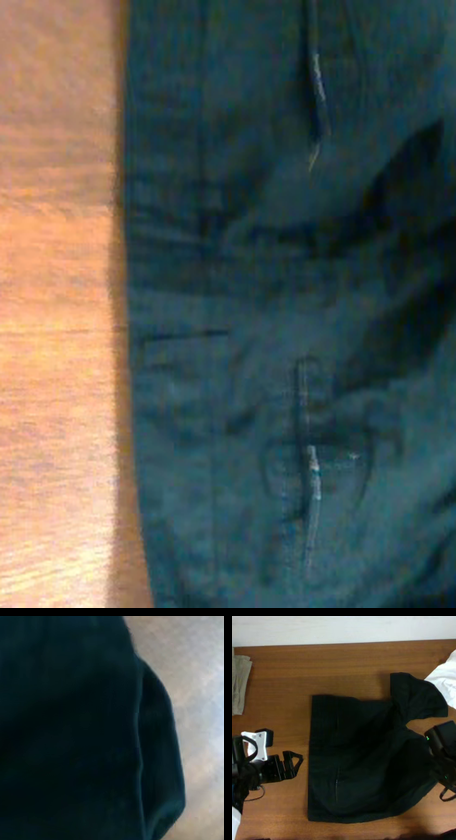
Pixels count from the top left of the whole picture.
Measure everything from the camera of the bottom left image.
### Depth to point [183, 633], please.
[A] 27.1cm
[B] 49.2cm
A

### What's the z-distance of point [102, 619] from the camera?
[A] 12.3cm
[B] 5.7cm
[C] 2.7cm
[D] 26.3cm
D

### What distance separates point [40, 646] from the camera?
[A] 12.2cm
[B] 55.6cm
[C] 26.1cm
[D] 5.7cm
C

